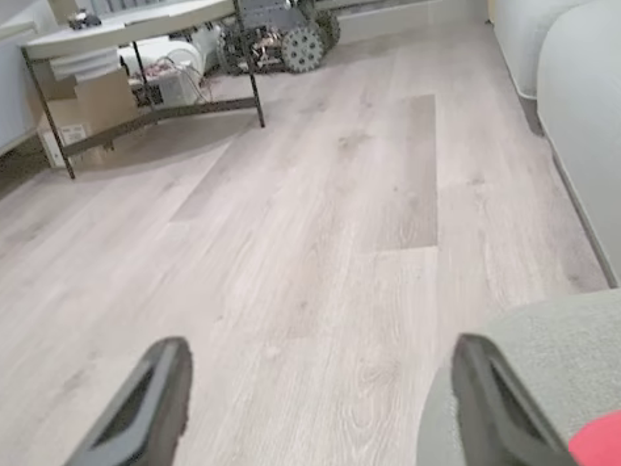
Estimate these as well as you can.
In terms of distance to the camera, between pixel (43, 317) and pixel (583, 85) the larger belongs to pixel (43, 317).
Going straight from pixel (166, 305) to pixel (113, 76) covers 1.38m.
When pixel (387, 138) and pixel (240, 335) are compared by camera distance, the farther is pixel (387, 138).
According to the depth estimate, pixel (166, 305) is 1.36m from the camera.
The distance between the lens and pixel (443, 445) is 0.42m.
